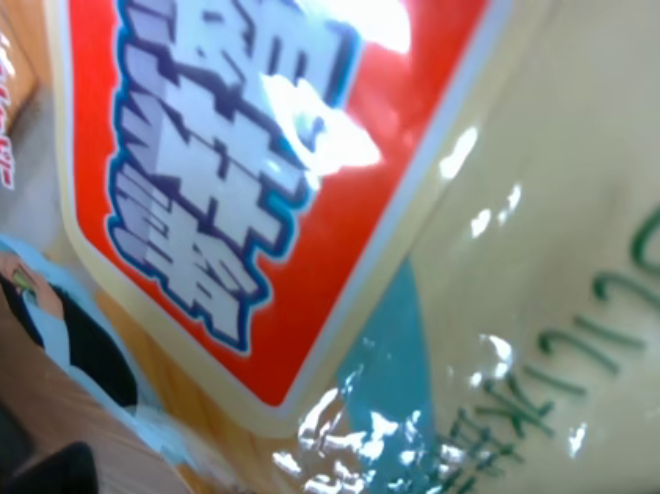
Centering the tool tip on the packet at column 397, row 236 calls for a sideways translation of 0.4 in to the right.
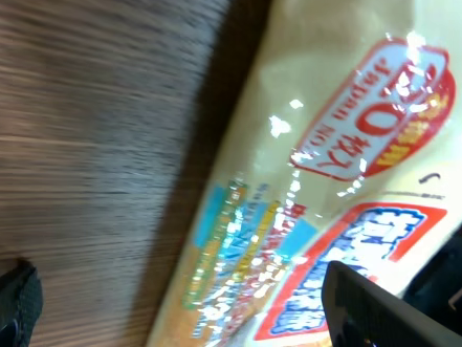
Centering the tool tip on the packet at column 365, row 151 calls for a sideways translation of 2.1 in to the right.
